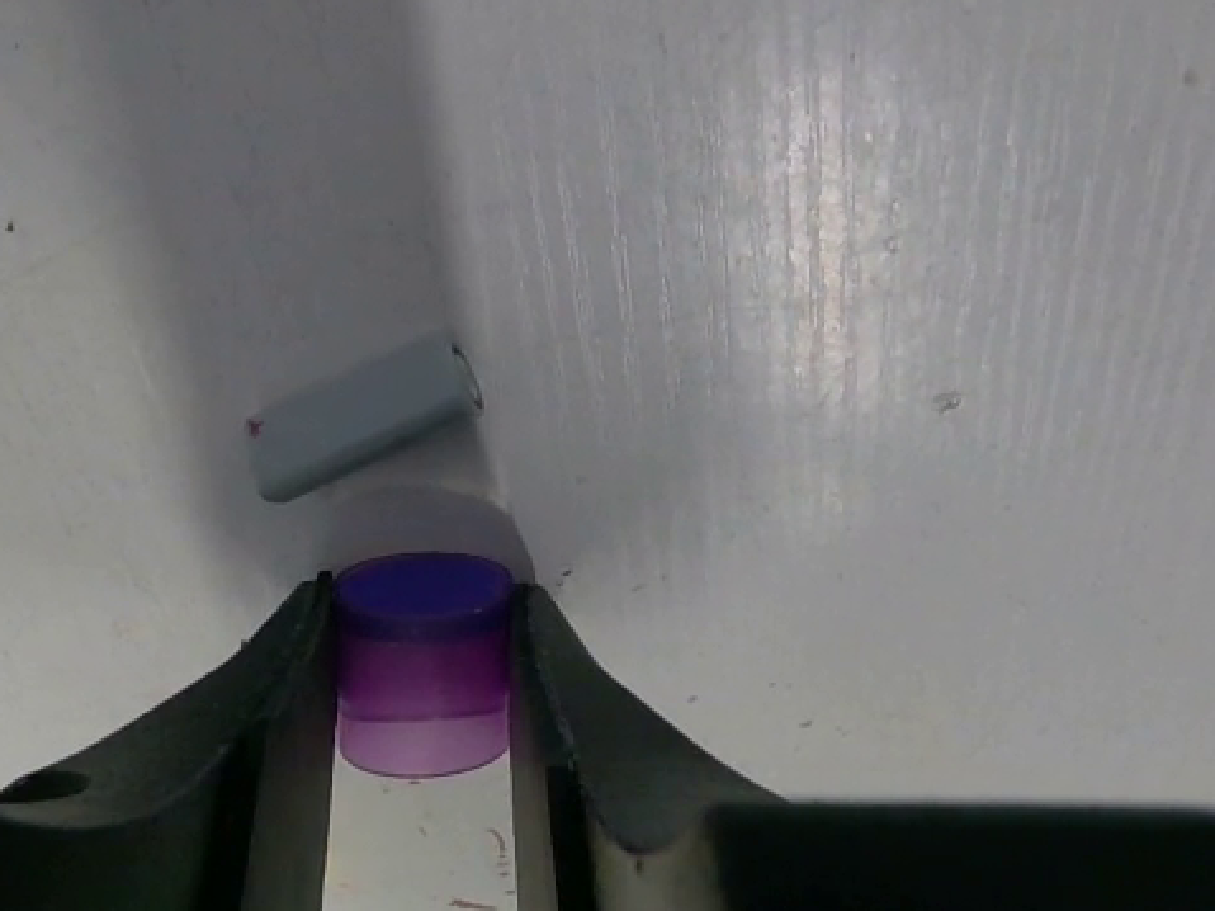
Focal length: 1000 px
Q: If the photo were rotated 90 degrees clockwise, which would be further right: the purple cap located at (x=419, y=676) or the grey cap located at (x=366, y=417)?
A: The grey cap
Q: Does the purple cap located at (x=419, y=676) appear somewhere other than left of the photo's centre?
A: No
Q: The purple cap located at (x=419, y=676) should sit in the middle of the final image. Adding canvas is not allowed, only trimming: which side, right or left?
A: Right
